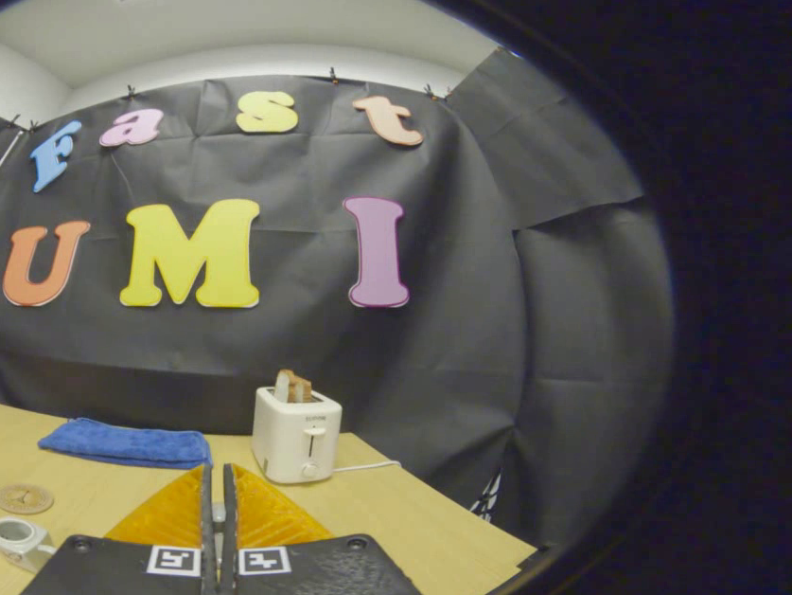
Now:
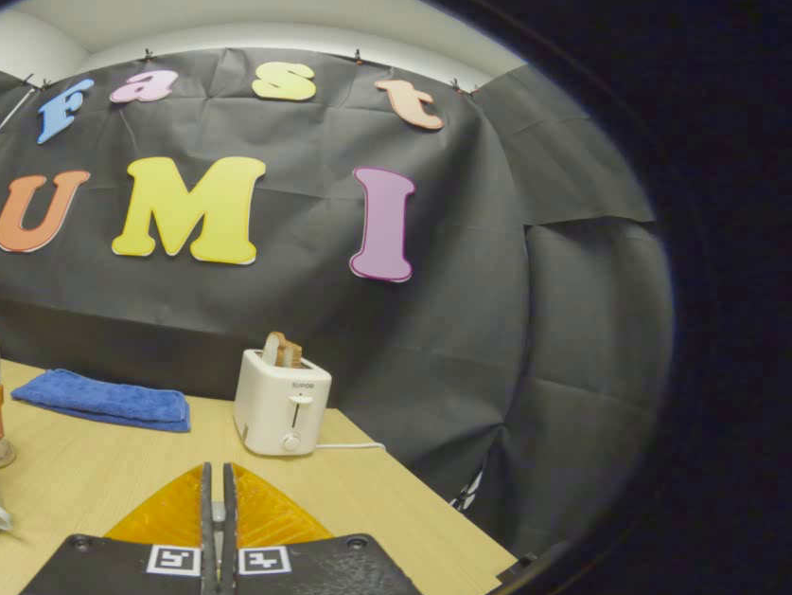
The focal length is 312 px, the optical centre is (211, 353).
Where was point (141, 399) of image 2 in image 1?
[163, 442]
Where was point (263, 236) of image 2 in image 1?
[264, 277]
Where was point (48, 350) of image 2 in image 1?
[68, 399]
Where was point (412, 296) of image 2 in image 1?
[412, 316]
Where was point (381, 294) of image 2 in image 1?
[383, 319]
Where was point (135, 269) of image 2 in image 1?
[145, 319]
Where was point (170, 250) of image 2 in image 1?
[177, 299]
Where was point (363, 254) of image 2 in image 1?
[361, 284]
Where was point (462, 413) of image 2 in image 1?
[472, 422]
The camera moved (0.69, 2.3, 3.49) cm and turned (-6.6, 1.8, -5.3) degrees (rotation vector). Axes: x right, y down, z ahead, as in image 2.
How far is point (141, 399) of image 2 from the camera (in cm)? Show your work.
In image 1: (163, 442)
Lens distortion: too large to triangulate
Depth ≈ 64.3 cm
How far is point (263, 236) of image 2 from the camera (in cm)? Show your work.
In image 1: (264, 277)
Lens distortion: too large to triangulate
Depth ≈ 62.0 cm
